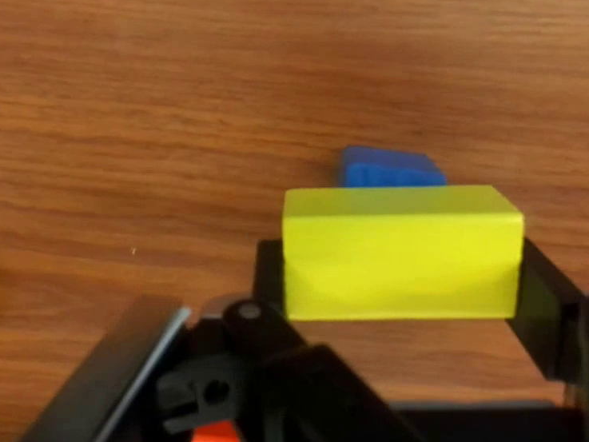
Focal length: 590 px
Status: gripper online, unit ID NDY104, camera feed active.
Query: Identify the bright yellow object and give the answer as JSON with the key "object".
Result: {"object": "rectangular block"}
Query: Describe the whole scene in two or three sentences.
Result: A black robotic gripper holds a bright yellow rectangular block above a brown wood-grain surface. A blue object is partly hidden behind the block. A bit of orange-red shows among the dark gripper parts at the bottom edge.
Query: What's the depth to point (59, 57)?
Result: 201 mm.
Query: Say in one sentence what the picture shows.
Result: The picture shows a gripper holding a yellow block over a wood-grain surface, with a blue object partly visible behind it.
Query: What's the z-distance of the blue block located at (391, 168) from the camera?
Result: 177 mm.
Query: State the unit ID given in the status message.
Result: The unit ID is NDY104.
